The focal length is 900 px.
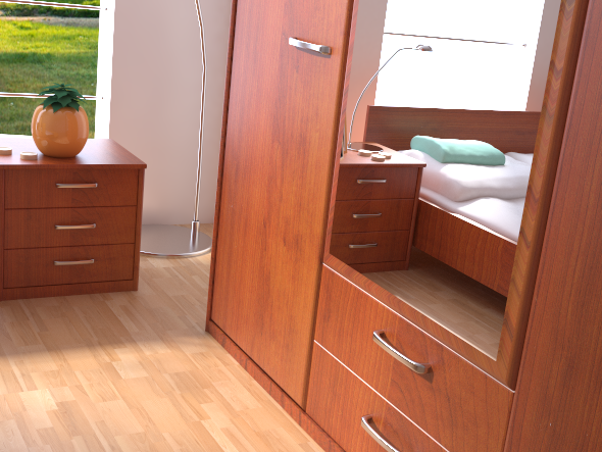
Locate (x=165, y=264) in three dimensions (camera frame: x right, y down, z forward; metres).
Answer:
(-0.48, 0.14, 3.27)

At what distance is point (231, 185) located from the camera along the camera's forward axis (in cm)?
253

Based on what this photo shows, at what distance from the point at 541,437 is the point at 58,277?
1816 millimetres

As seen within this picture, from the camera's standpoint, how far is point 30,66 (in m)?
5.17

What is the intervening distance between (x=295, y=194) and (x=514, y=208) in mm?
793

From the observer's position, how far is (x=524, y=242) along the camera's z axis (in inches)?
58.3

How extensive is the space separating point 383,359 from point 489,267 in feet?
1.38

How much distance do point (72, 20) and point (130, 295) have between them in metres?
2.68

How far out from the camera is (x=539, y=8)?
143 centimetres

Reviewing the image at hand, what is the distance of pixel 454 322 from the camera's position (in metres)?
1.65

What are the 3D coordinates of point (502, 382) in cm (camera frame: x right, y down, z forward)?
(35, 27, 155)

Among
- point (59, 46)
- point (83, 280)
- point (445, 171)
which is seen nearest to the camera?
point (445, 171)

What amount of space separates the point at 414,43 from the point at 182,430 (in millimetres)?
1055

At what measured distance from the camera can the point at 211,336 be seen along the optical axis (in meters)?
2.69

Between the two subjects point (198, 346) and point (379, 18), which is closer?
point (379, 18)

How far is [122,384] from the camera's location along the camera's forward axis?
234cm

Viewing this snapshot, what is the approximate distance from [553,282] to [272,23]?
113cm

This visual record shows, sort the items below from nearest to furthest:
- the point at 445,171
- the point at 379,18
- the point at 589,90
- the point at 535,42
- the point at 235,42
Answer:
the point at 589,90 → the point at 535,42 → the point at 445,171 → the point at 379,18 → the point at 235,42

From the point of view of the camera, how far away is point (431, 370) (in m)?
1.74

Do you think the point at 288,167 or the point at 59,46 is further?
the point at 59,46

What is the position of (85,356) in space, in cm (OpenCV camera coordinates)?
(-58, 35, 248)

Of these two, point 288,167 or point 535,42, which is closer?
point 535,42

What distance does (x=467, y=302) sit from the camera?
63.5 inches
